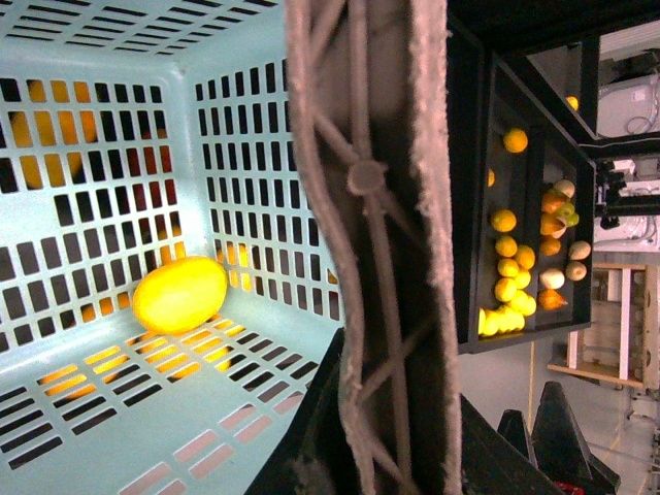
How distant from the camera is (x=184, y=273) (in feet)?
0.332

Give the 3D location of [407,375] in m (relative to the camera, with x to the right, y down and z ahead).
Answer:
(0.010, 0.016, 0.054)

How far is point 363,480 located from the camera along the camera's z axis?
0.175 ft

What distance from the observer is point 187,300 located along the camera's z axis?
10.0 centimetres

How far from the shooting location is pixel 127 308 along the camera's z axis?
0.334ft

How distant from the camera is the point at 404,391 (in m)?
0.054

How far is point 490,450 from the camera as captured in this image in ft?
0.189

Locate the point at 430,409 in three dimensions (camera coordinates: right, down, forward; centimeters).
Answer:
(1.3, 2.0, 5.3)

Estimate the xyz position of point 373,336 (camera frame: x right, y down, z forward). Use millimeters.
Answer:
(6, 11, 55)

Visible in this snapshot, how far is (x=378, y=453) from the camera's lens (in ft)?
0.180

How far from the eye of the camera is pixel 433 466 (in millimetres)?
56

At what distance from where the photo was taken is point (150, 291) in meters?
0.096
